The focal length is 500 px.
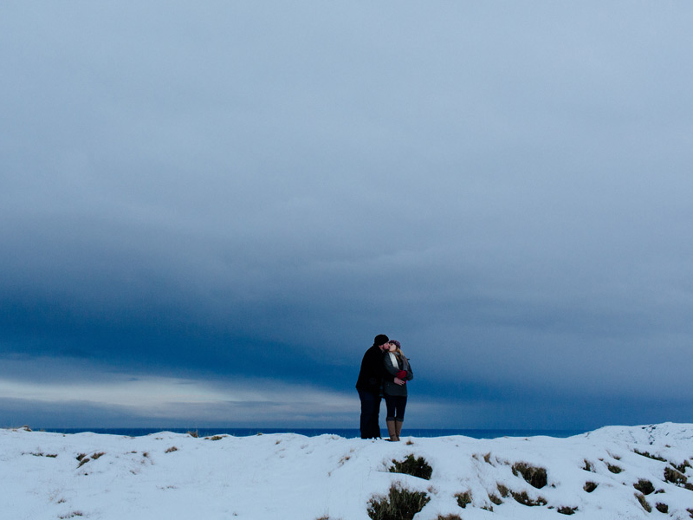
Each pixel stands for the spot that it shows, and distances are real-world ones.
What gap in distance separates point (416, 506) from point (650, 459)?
10474mm

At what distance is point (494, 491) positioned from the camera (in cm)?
1187

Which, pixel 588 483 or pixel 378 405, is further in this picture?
pixel 378 405

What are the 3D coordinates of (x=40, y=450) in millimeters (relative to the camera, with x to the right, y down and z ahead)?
(-9743, 6101, 16310)

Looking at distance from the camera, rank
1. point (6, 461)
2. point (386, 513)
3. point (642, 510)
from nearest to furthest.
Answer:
point (386, 513), point (642, 510), point (6, 461)

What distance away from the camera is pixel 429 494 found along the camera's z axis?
10937 mm

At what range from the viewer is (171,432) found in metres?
23.4

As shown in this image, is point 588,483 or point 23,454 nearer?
point 588,483

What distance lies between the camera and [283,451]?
16.7m

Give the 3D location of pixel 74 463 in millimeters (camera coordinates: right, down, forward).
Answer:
(-8127, 6110, 15269)

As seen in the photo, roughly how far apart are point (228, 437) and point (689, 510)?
1600 centimetres

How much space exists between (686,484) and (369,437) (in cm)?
975

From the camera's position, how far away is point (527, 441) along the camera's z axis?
18.1 metres

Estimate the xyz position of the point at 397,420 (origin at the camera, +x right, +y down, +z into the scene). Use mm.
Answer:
(1531, 4854, 15071)

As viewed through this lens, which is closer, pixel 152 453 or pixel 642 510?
pixel 642 510

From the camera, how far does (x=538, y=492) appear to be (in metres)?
12.4

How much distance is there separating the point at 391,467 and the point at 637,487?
750cm

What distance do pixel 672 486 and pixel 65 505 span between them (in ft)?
52.1

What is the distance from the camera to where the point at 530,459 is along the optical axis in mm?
14017

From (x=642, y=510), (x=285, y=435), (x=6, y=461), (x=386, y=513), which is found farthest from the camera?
(x=285, y=435)

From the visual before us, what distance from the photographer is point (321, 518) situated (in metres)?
9.92

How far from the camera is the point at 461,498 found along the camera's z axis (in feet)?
36.1

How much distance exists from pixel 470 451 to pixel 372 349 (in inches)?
172
